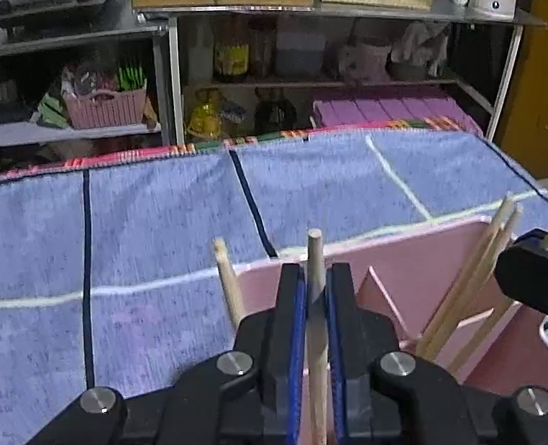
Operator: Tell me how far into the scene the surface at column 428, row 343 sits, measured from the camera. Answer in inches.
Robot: 6.9 in
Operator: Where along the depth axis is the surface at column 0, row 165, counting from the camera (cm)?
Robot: 123.3 cm
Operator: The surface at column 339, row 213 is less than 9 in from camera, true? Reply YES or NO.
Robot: NO
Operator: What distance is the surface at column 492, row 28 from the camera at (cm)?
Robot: 126.1 cm
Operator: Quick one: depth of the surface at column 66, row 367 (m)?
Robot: 0.289 m
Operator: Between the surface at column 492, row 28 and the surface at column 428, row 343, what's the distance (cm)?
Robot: 145.7 cm
